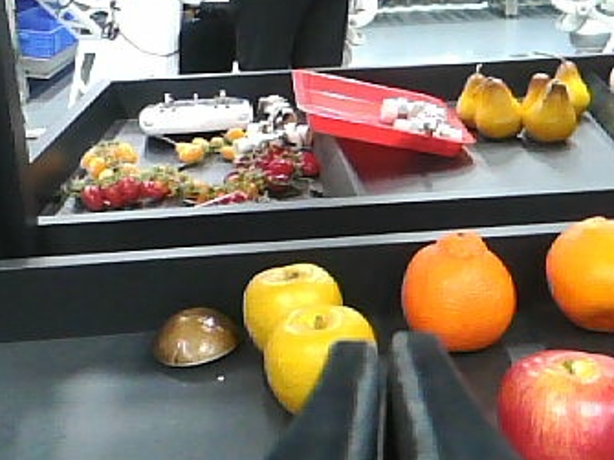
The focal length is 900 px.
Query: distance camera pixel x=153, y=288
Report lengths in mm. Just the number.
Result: 805
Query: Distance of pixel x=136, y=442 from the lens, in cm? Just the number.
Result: 65.4
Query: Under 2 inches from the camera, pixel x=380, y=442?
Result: no
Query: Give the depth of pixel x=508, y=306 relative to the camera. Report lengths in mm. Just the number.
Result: 737
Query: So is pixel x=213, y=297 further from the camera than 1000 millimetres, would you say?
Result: no
